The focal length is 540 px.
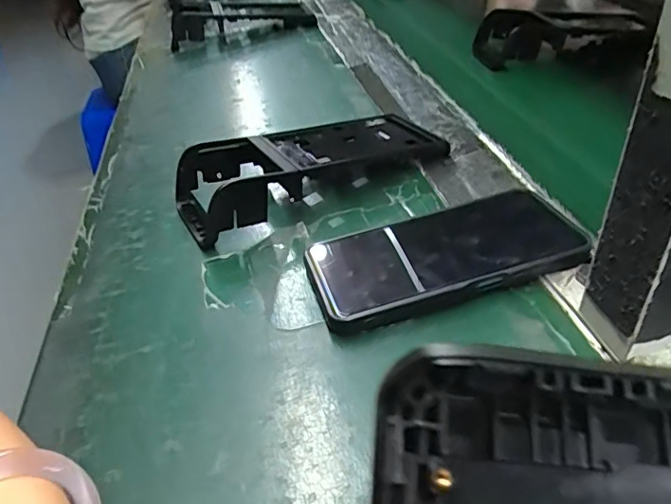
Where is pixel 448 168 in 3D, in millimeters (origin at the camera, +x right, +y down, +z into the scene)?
(95, -70, 452)

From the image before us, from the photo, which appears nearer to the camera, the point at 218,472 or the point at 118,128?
the point at 218,472

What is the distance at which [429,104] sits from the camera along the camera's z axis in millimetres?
561

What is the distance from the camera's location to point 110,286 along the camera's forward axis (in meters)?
0.37

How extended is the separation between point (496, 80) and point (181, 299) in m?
0.49

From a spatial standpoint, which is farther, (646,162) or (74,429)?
(74,429)

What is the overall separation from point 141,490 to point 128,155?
0.41 metres

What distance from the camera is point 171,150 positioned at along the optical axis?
53.6 centimetres

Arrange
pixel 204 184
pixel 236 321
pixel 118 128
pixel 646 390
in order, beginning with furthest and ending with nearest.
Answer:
1. pixel 118 128
2. pixel 204 184
3. pixel 236 321
4. pixel 646 390

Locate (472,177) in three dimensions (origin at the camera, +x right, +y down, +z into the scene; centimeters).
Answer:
(11.0, -6.0, 43.2)

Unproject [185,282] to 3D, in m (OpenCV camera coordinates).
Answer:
(-0.101, 0.021, 0.362)

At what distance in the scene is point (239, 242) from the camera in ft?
1.28

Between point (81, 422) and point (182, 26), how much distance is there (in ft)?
2.82

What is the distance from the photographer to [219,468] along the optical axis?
0.804 ft

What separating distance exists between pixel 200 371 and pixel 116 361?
2.15 inches

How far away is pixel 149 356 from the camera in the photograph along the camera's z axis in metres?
0.31

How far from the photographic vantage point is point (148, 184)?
0.48 m

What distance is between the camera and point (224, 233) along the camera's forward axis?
387mm

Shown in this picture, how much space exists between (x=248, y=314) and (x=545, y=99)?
50.0 centimetres

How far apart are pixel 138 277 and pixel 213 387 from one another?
0.13 metres

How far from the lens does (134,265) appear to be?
387mm

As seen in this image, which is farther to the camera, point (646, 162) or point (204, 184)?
point (204, 184)

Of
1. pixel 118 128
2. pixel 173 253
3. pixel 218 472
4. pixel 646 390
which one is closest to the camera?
pixel 646 390
